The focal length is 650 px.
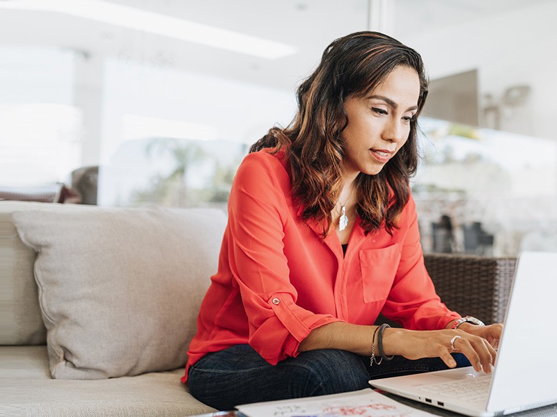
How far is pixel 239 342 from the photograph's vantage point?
143 centimetres

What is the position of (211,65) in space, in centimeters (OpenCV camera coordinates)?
(-27, -58, 268)

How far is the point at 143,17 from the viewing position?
2.55 m

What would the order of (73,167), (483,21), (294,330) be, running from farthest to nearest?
(483,21) → (73,167) → (294,330)

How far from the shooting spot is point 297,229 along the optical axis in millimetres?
1459

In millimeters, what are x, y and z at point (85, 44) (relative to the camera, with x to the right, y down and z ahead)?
(-710, -604, 2458)

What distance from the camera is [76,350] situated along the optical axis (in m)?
1.55

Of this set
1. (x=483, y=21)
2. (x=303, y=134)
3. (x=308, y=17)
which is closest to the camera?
(x=303, y=134)

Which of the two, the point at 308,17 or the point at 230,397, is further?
the point at 308,17

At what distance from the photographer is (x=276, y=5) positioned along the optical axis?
2.81m

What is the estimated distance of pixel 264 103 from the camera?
280 centimetres

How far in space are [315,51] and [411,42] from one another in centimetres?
59

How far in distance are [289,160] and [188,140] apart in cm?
122

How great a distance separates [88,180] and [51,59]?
45cm

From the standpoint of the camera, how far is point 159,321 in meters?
1.64

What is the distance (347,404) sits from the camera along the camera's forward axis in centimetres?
97

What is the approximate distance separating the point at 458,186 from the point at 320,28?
1.14 meters

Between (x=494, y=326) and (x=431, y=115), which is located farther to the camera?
(x=431, y=115)

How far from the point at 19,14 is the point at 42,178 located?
591mm

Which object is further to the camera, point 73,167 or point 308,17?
point 308,17

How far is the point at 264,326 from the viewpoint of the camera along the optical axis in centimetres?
125

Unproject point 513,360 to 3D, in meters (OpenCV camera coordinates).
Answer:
(0.33, 0.22, 0.92)

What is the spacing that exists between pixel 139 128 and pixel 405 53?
4.48ft
